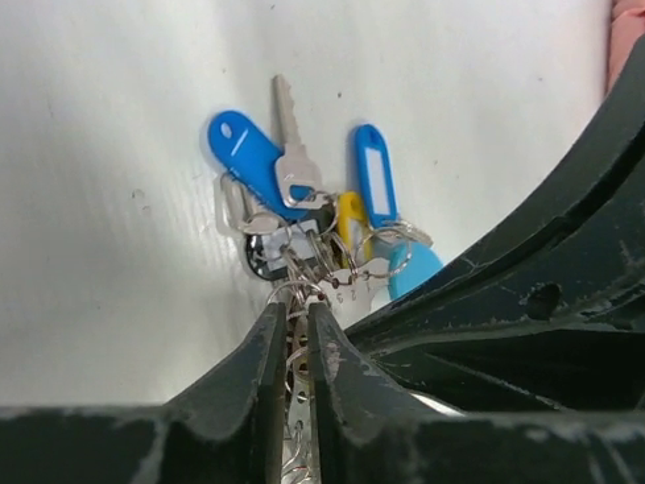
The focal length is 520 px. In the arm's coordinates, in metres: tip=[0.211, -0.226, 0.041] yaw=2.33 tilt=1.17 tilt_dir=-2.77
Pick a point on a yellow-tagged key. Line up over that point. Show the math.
Yellow-tagged key: pixel (352, 209)
Where the gripper would land: (295, 313)
Error right in the image ≈ 0.055 m
Error up in the image ≈ 0.042 m
Image right, in the arm's axes = (cos(yaw), sin(yaw)) = (cos(2.33), sin(2.33)) = (-0.688, 0.725)
Image up, in the arm's axes = (-sin(yaw), cos(yaw)) = (-0.725, -0.688)
Move = error right × image right + error up × image up = 0.055 × (-0.688, 0.725) + 0.042 × (-0.725, -0.688) = (-0.068, 0.011) m
Goal = tip + move = (0.211, -0.226) + (-0.068, 0.011) = (0.143, -0.215) m
Length of the move = √((-0.068)² + 0.011²) = 0.069 m
Lined up already (within 0.02 m)? 0.069 ≥ 0.02, so no
